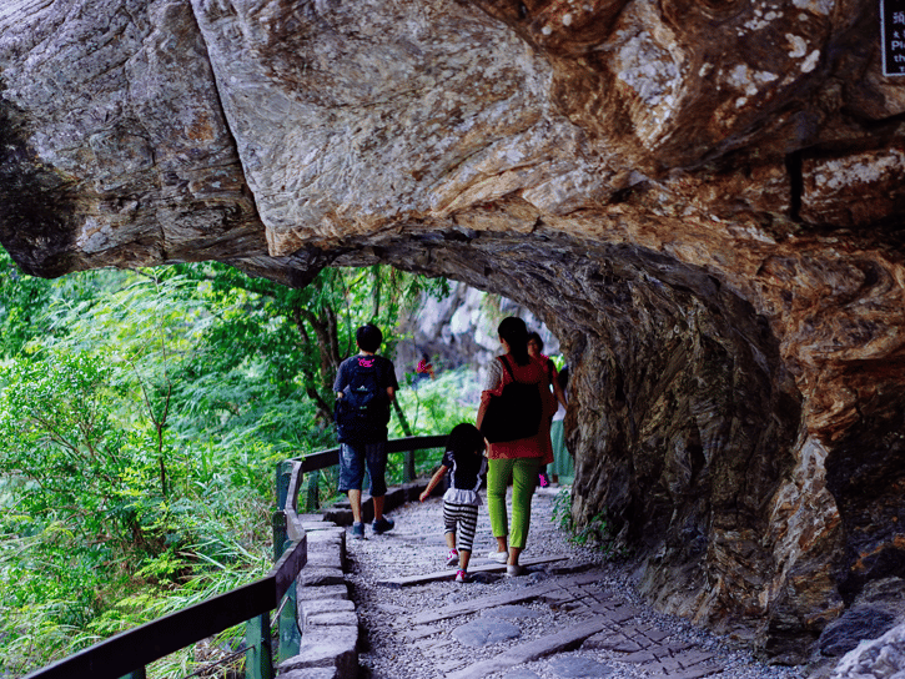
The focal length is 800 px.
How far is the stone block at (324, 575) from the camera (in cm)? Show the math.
Endpoints: (297, 578), (343, 575)
True size ≈ 32.3 cm
Apparent size = √((343 - 297)² + (578 - 575)²) = 46 px
Distance from the camera = focal length · true size / apparent size = 800 · 32.3 / 46 = 561.7 cm
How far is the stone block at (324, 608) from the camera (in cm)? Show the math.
Endpoints: (299, 622), (353, 602)
True size ≈ 36.0 cm
Apparent size = √((353 - 299)² + (622 - 602)²) = 58 px
Distance from the camera = focal length · true size / apparent size = 800 · 36.0 / 58 = 496.6 cm
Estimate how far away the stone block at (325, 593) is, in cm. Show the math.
Endpoints: (296, 595), (347, 592)
True size ≈ 34.5 cm
Apparent size = √((347 - 296)² + (595 - 592)²) = 51 px
Distance from the camera = focal length · true size / apparent size = 800 · 34.5 / 51 = 541.2 cm
